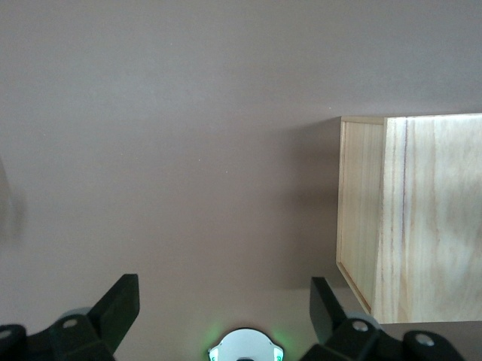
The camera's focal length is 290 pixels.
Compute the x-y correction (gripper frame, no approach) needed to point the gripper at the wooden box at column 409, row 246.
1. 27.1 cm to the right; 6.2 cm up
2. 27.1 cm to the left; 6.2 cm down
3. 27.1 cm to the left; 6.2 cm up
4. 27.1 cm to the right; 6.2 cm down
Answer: 4. 27.1 cm to the right; 6.2 cm down
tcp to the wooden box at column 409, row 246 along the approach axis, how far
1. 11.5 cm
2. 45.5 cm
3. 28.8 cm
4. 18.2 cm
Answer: 3. 28.8 cm
